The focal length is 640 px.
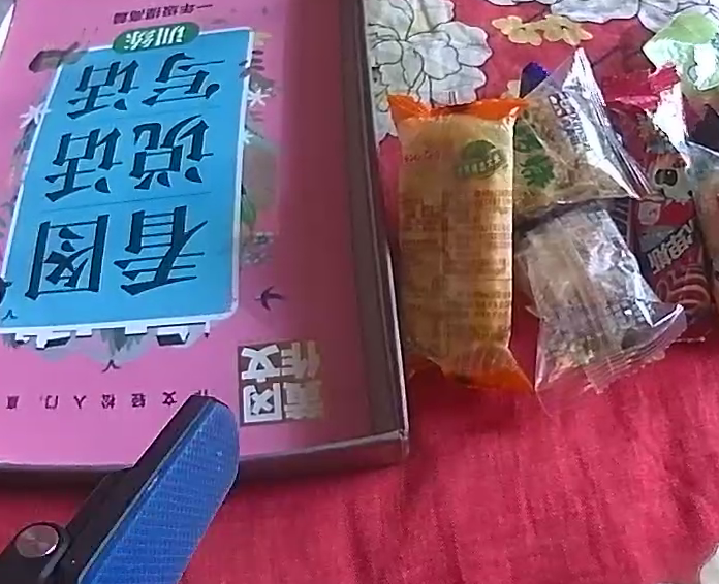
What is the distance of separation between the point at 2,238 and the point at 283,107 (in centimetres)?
14.7

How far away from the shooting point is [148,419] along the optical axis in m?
0.222

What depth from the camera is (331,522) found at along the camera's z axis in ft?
0.673

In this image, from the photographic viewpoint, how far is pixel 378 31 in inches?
12.45

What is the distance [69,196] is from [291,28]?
0.142 meters

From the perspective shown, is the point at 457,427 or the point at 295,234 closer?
the point at 457,427

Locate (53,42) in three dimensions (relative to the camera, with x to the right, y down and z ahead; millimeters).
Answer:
(-185, -134, 321)

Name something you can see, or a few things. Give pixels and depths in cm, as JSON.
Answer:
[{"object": "snack packets", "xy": [593, 205], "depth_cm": 21.7}]

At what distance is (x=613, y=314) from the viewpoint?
193 mm

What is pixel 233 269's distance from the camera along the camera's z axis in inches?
9.81

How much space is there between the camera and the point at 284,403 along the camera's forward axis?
22.3 centimetres

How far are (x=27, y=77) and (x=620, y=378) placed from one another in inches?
13.14

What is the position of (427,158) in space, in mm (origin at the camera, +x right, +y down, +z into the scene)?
(22, -44, 205)

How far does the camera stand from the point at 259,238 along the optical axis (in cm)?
25.5

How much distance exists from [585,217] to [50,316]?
0.215 meters

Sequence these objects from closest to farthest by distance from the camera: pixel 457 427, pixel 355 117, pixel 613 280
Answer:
pixel 613 280
pixel 457 427
pixel 355 117

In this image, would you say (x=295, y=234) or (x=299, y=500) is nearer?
(x=299, y=500)

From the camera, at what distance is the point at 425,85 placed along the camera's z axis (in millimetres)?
290
